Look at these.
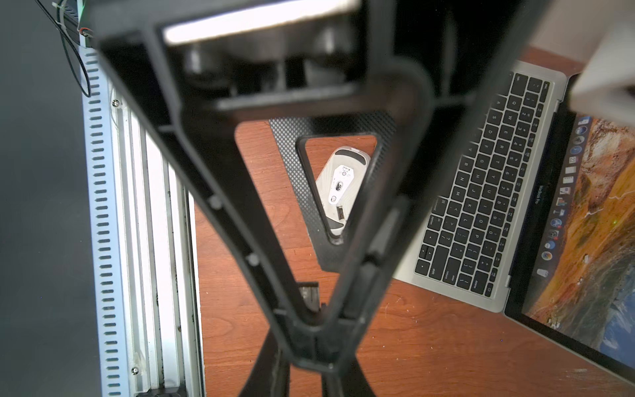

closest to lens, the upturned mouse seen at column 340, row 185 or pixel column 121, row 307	upturned mouse seen at column 340, row 185
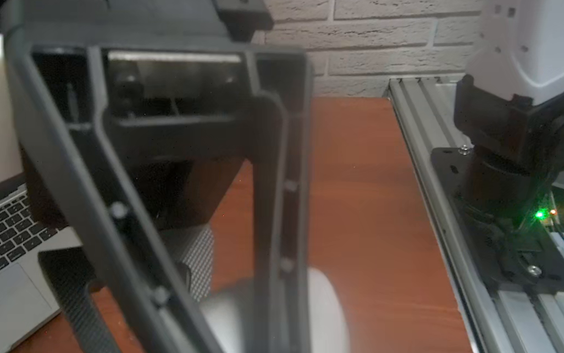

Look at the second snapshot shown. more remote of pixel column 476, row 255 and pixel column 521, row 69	pixel column 476, row 255
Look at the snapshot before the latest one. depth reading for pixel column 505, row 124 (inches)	11
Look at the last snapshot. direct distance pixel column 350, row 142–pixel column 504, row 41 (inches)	10
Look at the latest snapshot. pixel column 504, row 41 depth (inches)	12
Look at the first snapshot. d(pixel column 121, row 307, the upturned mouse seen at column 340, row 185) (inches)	13
